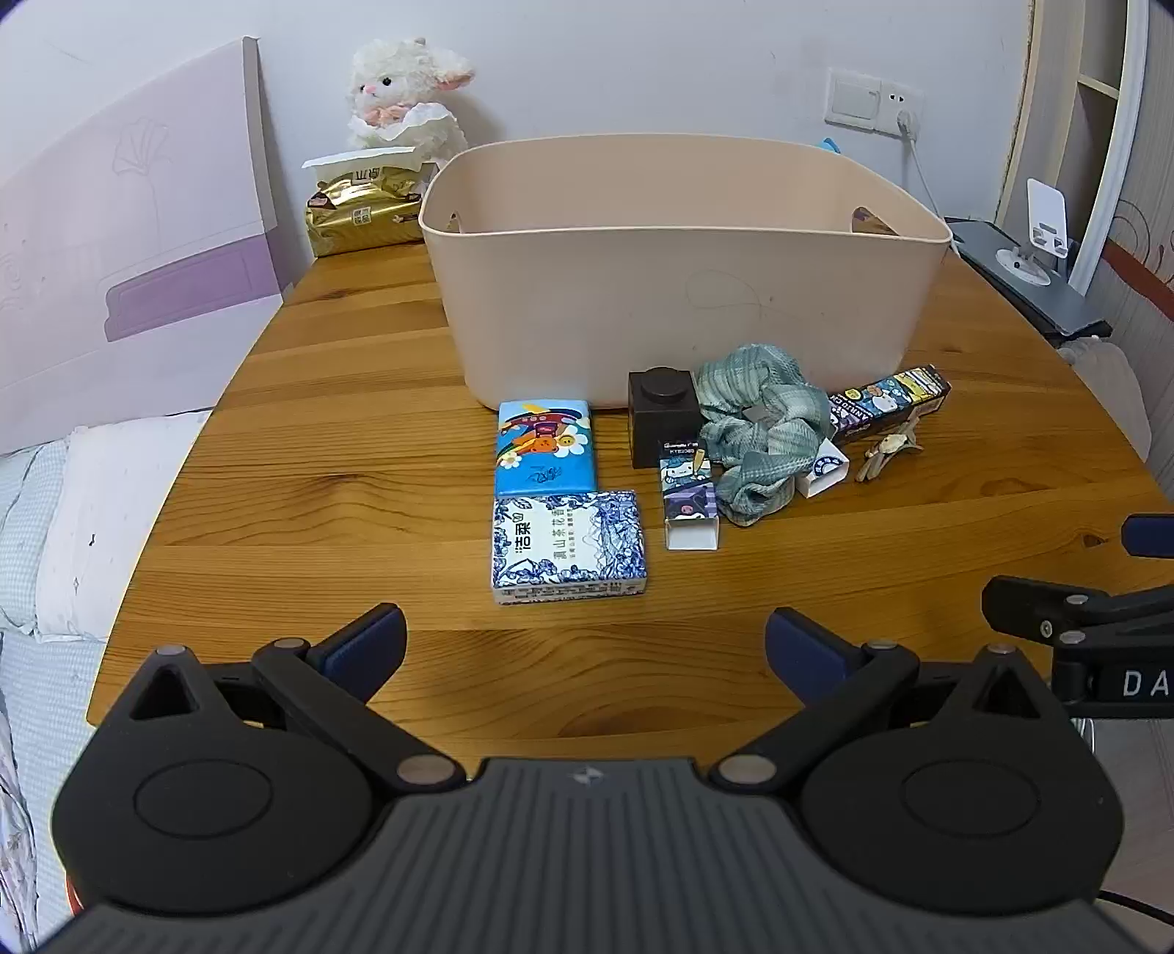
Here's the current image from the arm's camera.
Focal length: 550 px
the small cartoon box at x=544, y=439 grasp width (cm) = 4.7
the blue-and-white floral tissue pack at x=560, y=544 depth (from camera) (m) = 0.224
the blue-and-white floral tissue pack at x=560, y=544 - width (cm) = 6.2
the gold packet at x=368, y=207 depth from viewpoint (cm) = 47.5
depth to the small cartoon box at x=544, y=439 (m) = 0.267
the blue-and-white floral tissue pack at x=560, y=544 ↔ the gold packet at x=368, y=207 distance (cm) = 44.6
